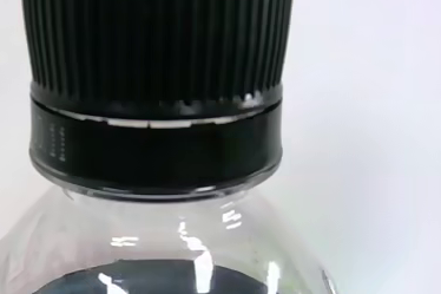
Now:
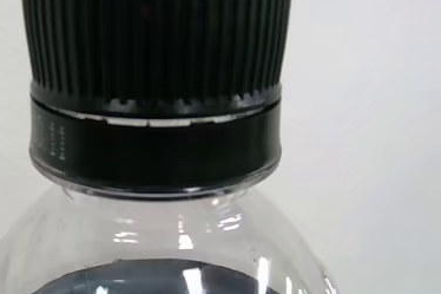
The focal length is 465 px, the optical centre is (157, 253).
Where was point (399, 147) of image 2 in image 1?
[299, 131]
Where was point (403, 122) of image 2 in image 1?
[302, 117]
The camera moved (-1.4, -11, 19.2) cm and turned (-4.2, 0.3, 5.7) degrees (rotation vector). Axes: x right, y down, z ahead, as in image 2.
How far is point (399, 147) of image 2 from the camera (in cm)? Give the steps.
Same point in image 1: (299, 131)
Lens distortion: small
Without the rotation = (299, 131) rotated by (4.2, -0.3, -5.7) degrees = (285, 80)
Parallax in x = 285 - 399 = -114 px
Pixels from centre = 285 - 157 = 128 px
Depth = (focal length * move right - pixels from centre * move ahead) / parallax = (465 * (-1.4) - 128 * 19.2) / (-114) = (-651 - 2457.6) / (-114) = -3108.6 / (-114) = 27.3 cm
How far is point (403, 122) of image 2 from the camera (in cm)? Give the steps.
Same point in image 1: (302, 117)
Lens distortion: small
Without the rotation = (302, 117) rotated by (4.2, -0.3, -5.7) degrees = (287, 65)
Parallax in x = 287 - 403 = -116 px
Pixels from centre = 287 - 157 = 130 px
Depth = (focal length * move right - pixels from centre * move ahead) / parallax = (465 * (-1.4) - 130 * 19.2) / (-116) = (-651 - 2496) / (-116) = -3147 / (-116) = 27.1 cm
